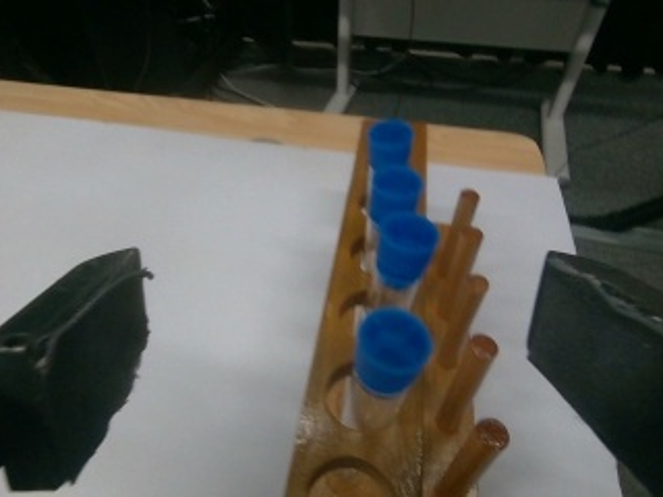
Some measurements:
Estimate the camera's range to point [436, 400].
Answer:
21.1 centimeters
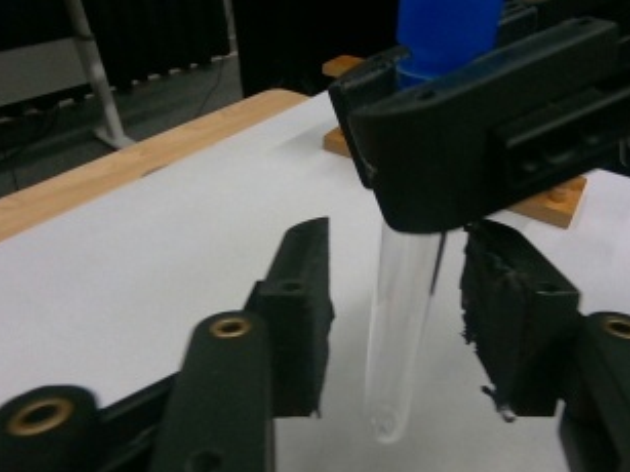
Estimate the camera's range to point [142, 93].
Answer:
223.3 centimeters
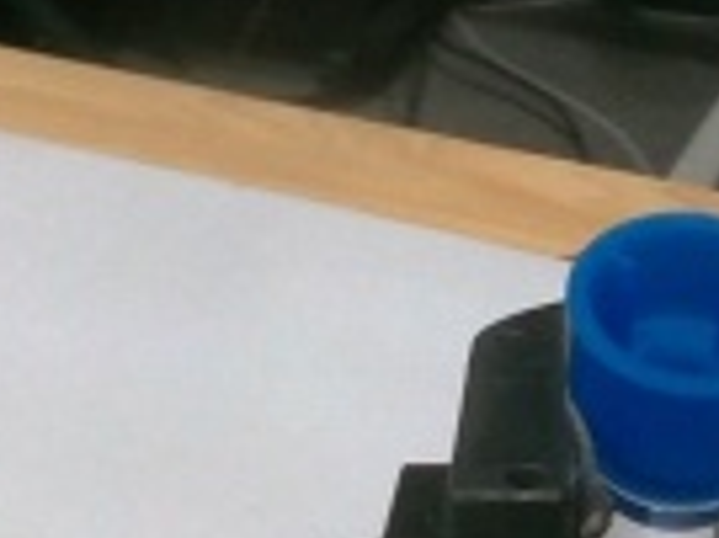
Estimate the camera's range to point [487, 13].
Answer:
207.4 centimeters
